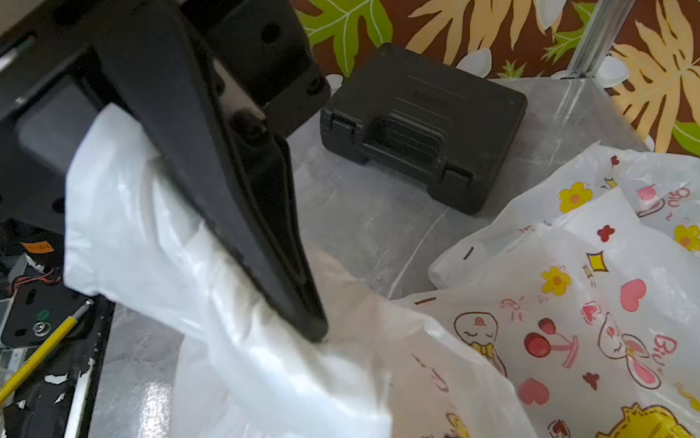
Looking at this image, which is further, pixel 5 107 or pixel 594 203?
pixel 594 203

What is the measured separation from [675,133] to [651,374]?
1.241 ft

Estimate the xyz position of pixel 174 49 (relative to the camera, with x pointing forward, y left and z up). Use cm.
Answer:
(10.1, 4.0, 3.7)

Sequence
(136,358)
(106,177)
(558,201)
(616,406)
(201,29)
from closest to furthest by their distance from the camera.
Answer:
(106,177)
(201,29)
(616,406)
(136,358)
(558,201)

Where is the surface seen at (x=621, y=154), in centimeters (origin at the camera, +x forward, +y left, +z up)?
(50.0, -34.5, 7.6)

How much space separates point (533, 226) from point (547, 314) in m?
0.10

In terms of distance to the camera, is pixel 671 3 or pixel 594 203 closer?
pixel 594 203

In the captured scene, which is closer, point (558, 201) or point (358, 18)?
point (558, 201)

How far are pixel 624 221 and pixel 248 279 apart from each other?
42.3 centimetres

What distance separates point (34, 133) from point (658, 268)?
1.446 ft

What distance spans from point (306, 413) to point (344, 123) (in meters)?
0.46

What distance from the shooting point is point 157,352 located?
1.353ft

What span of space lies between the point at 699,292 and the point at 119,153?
1.400 ft

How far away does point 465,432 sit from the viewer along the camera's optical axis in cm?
14.1

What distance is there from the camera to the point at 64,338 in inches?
16.32

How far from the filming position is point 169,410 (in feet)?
1.25

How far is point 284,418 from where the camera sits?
3.60 inches

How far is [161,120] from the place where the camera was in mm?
99

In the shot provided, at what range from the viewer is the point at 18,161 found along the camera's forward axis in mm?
111

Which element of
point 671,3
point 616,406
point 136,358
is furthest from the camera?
point 671,3

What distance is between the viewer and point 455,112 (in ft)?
1.74

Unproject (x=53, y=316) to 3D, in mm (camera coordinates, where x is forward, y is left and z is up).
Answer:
(424, 280, -87)

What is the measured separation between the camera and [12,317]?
0.42m
